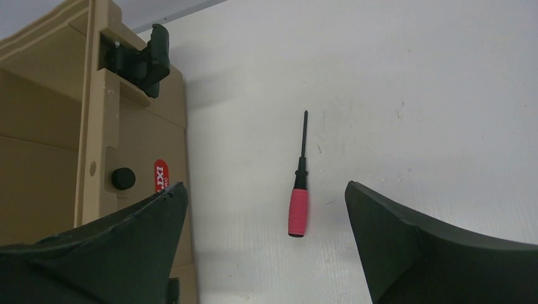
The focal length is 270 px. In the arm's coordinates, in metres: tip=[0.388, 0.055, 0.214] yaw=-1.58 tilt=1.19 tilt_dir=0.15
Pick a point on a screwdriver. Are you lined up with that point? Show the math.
Screwdriver: pixel (297, 216)
Where the gripper would land, going straight down: (329, 209)
Error right in the image ~ -0.034 m
Error up in the image ~ -0.008 m
Image right, in the arm's axes = (cos(yaw), sin(yaw)) = (cos(-1.58), sin(-1.58)) = (-0.009, -1.000)
Image up, in the arm's axes = (-sin(yaw), cos(yaw)) = (1.000, -0.009)
Move = error right * image right + error up * image up = -0.034 * (-0.009, -1.000) + (-0.008) * (1.000, -0.009) = (-0.008, 0.034) m
New position = tip + move = (0.388, 0.055) + (-0.008, 0.034) = (0.380, 0.089) m
Length of the move = sqrt((-0.008)**2 + 0.034**2) = 0.035 m
Lined up (within 0.02 m)? 0.035 >= 0.02, so no
